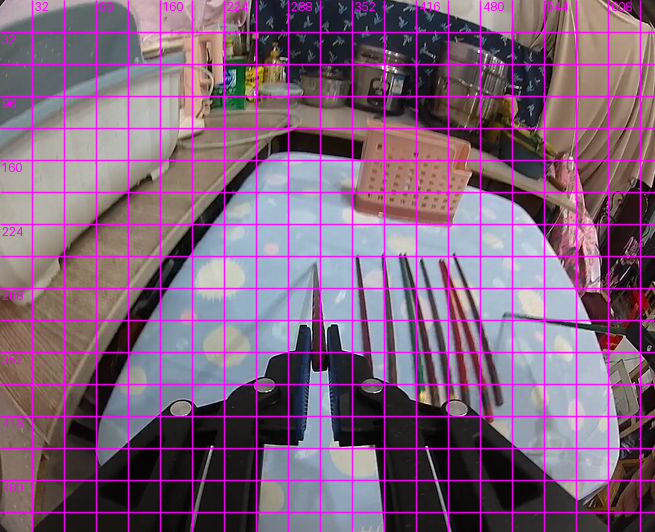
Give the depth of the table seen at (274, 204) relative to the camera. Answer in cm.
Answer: 43.4
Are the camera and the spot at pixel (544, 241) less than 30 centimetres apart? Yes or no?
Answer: no
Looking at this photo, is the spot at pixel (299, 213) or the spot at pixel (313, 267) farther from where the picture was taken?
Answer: spot at pixel (299, 213)
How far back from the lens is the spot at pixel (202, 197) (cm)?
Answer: 32.2
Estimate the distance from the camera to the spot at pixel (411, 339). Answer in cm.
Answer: 28.4
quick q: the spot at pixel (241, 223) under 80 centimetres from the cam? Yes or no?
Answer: yes
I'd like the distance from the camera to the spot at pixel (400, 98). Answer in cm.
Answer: 86.3
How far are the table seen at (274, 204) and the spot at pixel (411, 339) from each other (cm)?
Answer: 29.7
